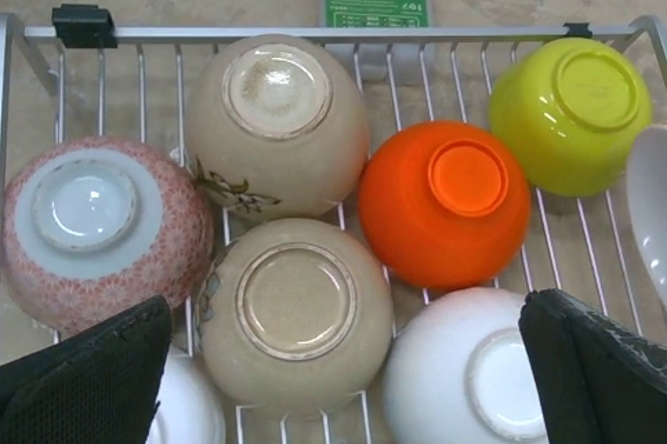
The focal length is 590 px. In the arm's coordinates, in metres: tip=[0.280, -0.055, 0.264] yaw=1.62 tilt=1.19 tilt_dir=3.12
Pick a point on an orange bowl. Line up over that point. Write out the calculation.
Orange bowl: at (442, 207)
Where the gripper would land: (313, 359)
Offset right in the image ≈ 0.067 m
Offset up in the image ≈ 0.084 m
Image right, in the arm's axes = (cos(yaw), sin(yaw)) = (cos(1.62), sin(1.62)) = (-0.049, 0.999)
Image up, in the arm's axes = (-sin(yaw), cos(yaw)) = (-0.999, -0.049)
Move = offset right × image right + offset up × image up = 0.067 × (-0.049, 0.999) + 0.084 × (-0.999, -0.049) = (-0.087, 0.063) m
Target = tip + move = (0.280, -0.055) + (-0.087, 0.063) = (0.193, 0.008) m
Length of the move = √((-0.087)² + 0.063²) = 0.107 m
Lined up to begin with (within 0.02 m)? 0.107 ≥ 0.02, so no
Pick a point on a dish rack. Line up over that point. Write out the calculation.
Dish rack: at (129, 104)
Where the gripper would land: (313, 359)
Offset right in the image ≈ -0.129 m
Offset up in the image ≈ 0.180 m
Image right, in the arm's axes = (cos(yaw), sin(yaw)) = (cos(1.62), sin(1.62)) = (-0.049, 0.999)
Image up, in the arm's axes = (-sin(yaw), cos(yaw)) = (-0.999, -0.049)
Move = offset right × image right + offset up × image up = -0.129 × (-0.049, 0.999) + 0.180 × (-0.999, -0.049) = (-0.173, -0.138) m
Target = tip + move = (0.280, -0.055) + (-0.173, -0.138) = (0.107, -0.193) m
Length of the move = √((-0.173)² + (-0.138)²) = 0.221 m
Lined up to begin with (within 0.02 m)? 0.221 ≥ 0.02, so no
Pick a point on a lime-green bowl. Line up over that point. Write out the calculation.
Lime-green bowl: at (568, 101)
Where the gripper would land: (313, 359)
Offset right in the image ≈ 0.151 m
Offset up in the image ≈ 0.161 m
Image right, in the arm's axes = (cos(yaw), sin(yaw)) = (cos(1.62), sin(1.62)) = (-0.049, 0.999)
Image up, in the arm's axes = (-sin(yaw), cos(yaw)) = (-0.999, -0.049)
Move = offset right × image right + offset up × image up = 0.151 × (-0.049, 0.999) + 0.161 × (-0.999, -0.049) = (-0.168, 0.143) m
Target = tip + move = (0.280, -0.055) + (-0.168, 0.143) = (0.112, 0.088) m
Length of the move = √((-0.168)² + 0.143²) = 0.221 m
Lined up to begin with (within 0.02 m)? 0.221 ≥ 0.02, so no
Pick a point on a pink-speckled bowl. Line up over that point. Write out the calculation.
Pink-speckled bowl: at (109, 221)
Where the gripper would land: (313, 359)
Offset right in the image ≈ -0.101 m
Offset up in the image ≈ 0.063 m
Image right, in the arm's axes = (cos(yaw), sin(yaw)) = (cos(1.62), sin(1.62)) = (-0.049, 0.999)
Image up, in the arm's axes = (-sin(yaw), cos(yaw)) = (-0.999, -0.049)
Move = offset right × image right + offset up × image up = -0.101 × (-0.049, 0.999) + 0.063 × (-0.999, -0.049) = (-0.058, -0.104) m
Target = tip + move = (0.280, -0.055) + (-0.058, -0.104) = (0.222, -0.159) m
Length of the move = √((-0.058)² + (-0.104)²) = 0.119 m
Lined up to begin with (within 0.02 m)? 0.119 ≥ 0.02, so no
